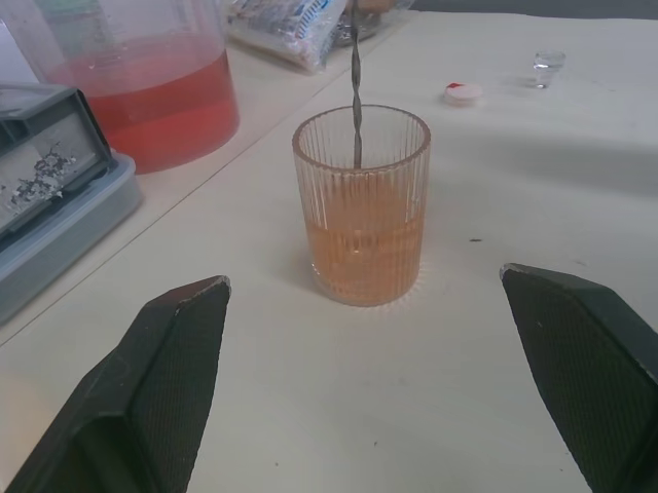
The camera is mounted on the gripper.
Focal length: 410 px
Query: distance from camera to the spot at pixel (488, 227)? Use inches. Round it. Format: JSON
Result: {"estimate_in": 11}
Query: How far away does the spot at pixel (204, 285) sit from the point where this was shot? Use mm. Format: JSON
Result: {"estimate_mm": 89}
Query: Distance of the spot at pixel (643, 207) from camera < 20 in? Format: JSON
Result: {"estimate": true}
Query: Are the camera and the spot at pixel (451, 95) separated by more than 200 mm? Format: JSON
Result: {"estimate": true}
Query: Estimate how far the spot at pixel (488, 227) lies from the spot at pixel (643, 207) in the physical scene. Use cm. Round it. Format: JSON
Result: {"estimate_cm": 10}
